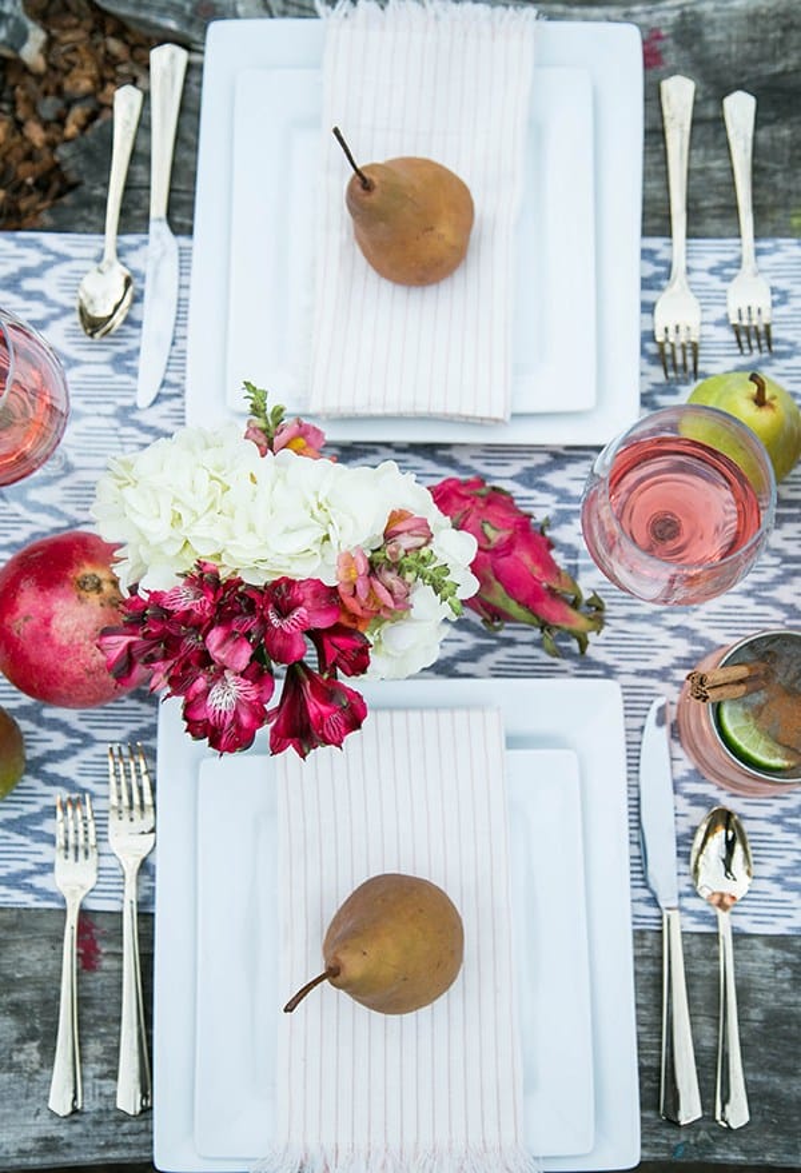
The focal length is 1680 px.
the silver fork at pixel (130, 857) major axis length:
200 millimetres
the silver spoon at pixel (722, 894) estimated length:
175 millimetres
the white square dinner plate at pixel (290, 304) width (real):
250 millimetres
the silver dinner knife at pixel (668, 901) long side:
226 millimetres
